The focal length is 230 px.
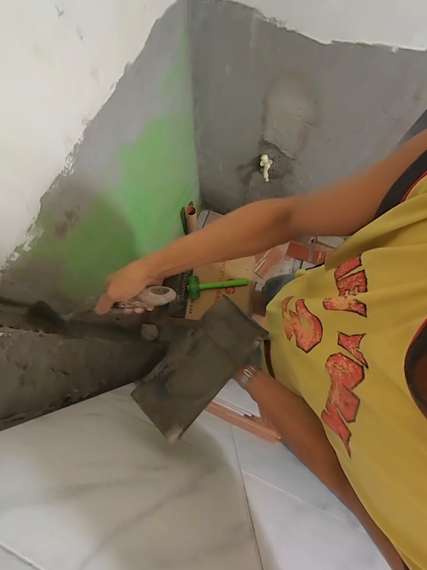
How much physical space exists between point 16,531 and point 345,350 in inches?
14.89

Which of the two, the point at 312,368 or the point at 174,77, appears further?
the point at 174,77

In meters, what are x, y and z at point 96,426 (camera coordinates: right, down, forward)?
(-0.238, 0.287, 0.471)

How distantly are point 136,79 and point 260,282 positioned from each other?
113.4 cm

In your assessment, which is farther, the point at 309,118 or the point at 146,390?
the point at 309,118

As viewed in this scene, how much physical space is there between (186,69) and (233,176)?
1.670ft

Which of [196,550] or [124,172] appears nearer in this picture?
[196,550]

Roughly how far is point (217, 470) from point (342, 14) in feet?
3.623

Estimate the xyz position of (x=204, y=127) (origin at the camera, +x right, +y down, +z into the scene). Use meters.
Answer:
(-0.042, -0.712, 1.050)

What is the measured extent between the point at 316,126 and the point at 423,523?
0.988m

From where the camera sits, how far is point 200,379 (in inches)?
19.61

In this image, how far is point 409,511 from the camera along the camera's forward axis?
17.4 cm

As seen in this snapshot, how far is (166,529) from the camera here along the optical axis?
29.8 centimetres

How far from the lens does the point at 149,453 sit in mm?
466

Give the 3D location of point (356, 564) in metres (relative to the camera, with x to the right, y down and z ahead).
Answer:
(0.234, 0.457, 0.379)

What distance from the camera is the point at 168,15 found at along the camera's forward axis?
0.631 meters

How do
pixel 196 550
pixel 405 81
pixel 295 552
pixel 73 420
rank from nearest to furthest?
pixel 196 550 → pixel 295 552 → pixel 73 420 → pixel 405 81

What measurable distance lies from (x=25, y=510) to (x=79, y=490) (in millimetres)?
63

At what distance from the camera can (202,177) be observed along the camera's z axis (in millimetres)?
1313

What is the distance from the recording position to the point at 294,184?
108.9 centimetres

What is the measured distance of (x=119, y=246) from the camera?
845mm

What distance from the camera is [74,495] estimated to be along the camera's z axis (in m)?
0.285

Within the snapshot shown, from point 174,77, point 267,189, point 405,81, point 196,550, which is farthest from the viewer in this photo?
point 267,189
